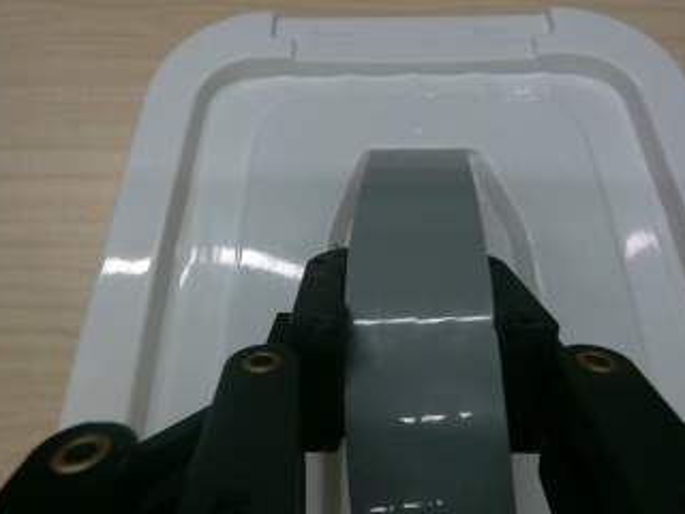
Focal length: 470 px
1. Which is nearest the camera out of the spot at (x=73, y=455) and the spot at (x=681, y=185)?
Looks like the spot at (x=73, y=455).
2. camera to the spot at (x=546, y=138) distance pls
Roughly 163 millimetres.
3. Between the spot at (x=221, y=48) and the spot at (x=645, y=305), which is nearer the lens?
That's the spot at (x=645, y=305).
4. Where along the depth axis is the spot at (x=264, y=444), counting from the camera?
Depth: 56 millimetres.
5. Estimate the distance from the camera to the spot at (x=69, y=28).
189 millimetres, roughly.
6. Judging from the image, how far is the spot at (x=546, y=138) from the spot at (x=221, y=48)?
My estimate is 125 millimetres.
